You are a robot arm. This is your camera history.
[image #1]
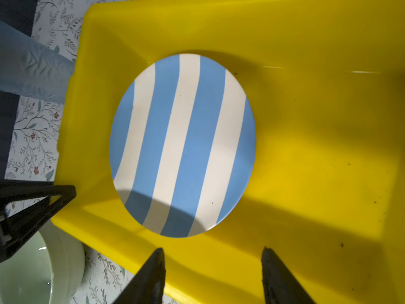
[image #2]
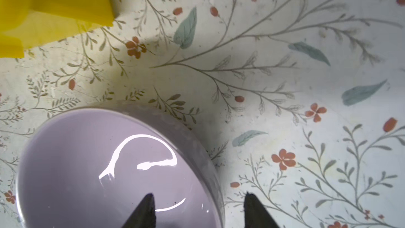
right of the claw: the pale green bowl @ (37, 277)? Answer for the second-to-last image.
no
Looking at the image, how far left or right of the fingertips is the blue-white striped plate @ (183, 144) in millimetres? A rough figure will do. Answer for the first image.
34mm to the left
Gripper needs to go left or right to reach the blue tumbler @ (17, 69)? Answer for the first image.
left
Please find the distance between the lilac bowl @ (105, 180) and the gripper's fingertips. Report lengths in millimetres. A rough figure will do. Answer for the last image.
137mm
